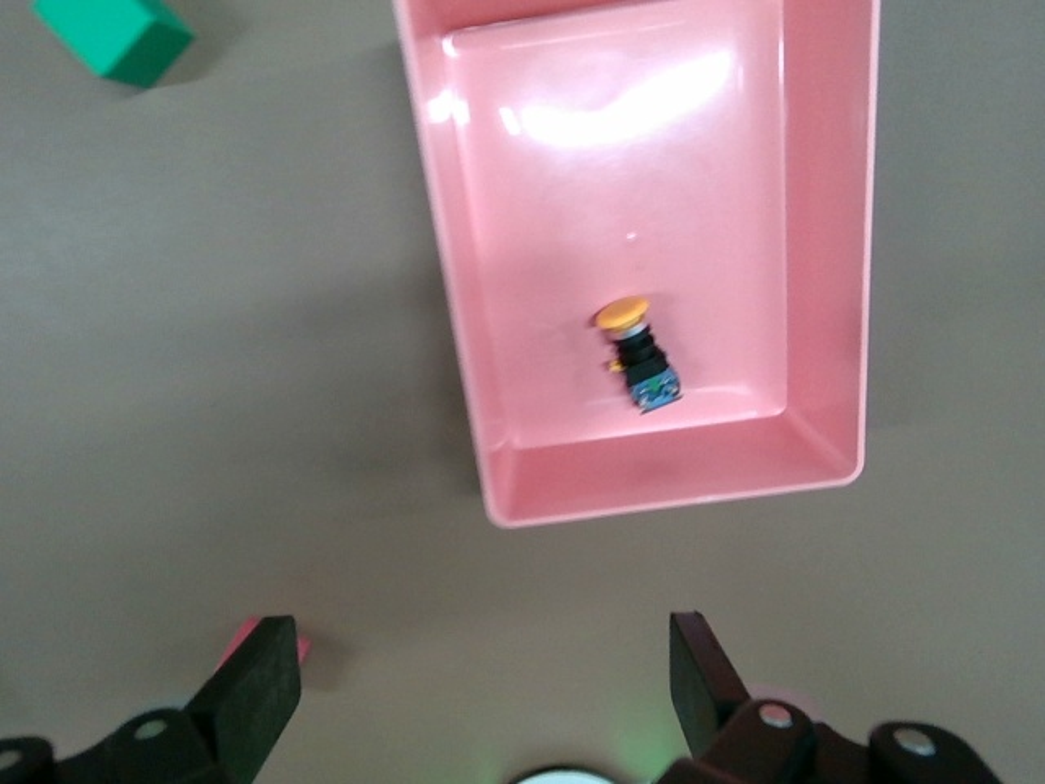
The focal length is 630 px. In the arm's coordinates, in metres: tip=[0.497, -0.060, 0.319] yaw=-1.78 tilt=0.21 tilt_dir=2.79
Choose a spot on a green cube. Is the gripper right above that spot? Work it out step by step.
Green cube: at (115, 33)
Spot straight below the gripper: (520, 336)
Offset right in the picture ≈ -0.229 m
Offset up in the picture ≈ 0.195 m
Picture right, in the arm's axes = (cos(yaw), sin(yaw)) = (cos(-1.78), sin(-1.78)) = (-0.208, -0.978)
Picture up, in the arm's axes = (-sin(yaw), cos(yaw)) = (0.978, -0.208)
Move = offset right × picture right + offset up × picture up = -0.229 × (-0.208, -0.978) + 0.195 × (0.978, -0.208) = (0.238, 0.183) m
Goal = tip + move = (0.497, -0.060) + (0.238, 0.183) = (0.735, 0.123) m
Length of the move = √(0.238² + 0.183²) = 0.300 m
Lined up (within 0.02 m)? 0.300 ≥ 0.02, so no
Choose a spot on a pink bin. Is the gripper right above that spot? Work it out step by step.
Pink bin: at (653, 490)
Spot straight below the gripper: (520, 336)
Offset right in the picture ≈ 0.091 m
Offset up in the picture ≈ -0.088 m
Picture right, in the arm's axes = (cos(yaw), sin(yaw)) = (cos(-1.78), sin(-1.78)) = (-0.208, -0.978)
Picture up, in the arm's axes = (-sin(yaw), cos(yaw)) = (0.978, -0.208)
Move = offset right × picture right + offset up × picture up = 0.091 × (-0.208, -0.978) + (-0.088) × (0.978, -0.208) = (-0.105, -0.071) m
Goal = tip + move = (0.497, -0.060) + (-0.105, -0.071) = (0.392, -0.131) m
Length of the move = √((-0.105)² + (-0.071)²) = 0.127 m
Lined up (within 0.02 m)? 0.127 ≥ 0.02, so no
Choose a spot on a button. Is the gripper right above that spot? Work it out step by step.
Button: at (637, 350)
Spot straight below the gripper: (520, 336)
Offset right in the picture ≈ 0.085 m
Offset up in the picture ≈ -0.004 m
Picture right, in the arm's axes = (cos(yaw), sin(yaw)) = (cos(-1.78), sin(-1.78)) = (-0.208, -0.978)
Picture up, in the arm's axes = (-sin(yaw), cos(yaw)) = (0.978, -0.208)
Move = offset right × picture right + offset up × picture up = 0.085 × (-0.208, -0.978) + (-0.004) × (0.978, -0.208) = (-0.022, -0.082) m
Goal = tip + move = (0.497, -0.060) + (-0.022, -0.082) = (0.475, -0.142) m
Length of the move = √((-0.022)² + (-0.082)²) = 0.085 m
Lined up (within 0.02 m)? 0.085 ≥ 0.02, so no
